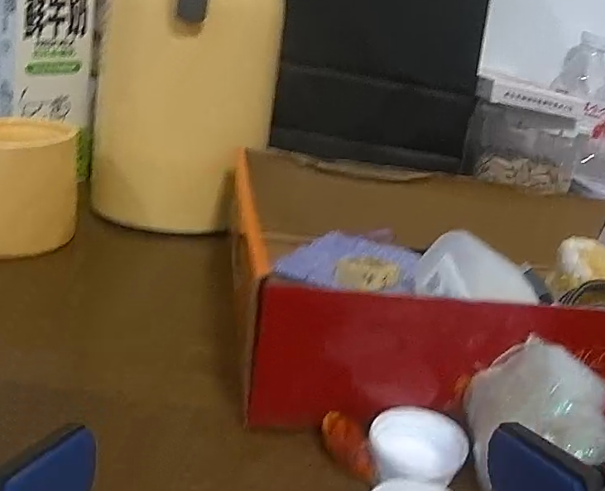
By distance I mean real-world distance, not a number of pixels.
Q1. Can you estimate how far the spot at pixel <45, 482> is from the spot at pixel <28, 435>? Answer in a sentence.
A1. The Euclidean distance from the spot at pixel <28, 435> to the spot at pixel <45, 482> measures 13.3 cm.

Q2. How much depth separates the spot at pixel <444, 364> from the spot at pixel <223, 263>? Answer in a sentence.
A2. Subtracting the depth of the spot at pixel <444, 364> from that of the spot at pixel <223, 263> gives 16.6 cm.

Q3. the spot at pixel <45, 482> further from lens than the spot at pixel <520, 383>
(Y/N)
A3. N.

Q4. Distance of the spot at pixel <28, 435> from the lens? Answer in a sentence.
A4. The image puts the spot at pixel <28, 435> at a depth of 22.5 cm.

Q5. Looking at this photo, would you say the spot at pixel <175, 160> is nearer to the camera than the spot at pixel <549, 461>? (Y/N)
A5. N.

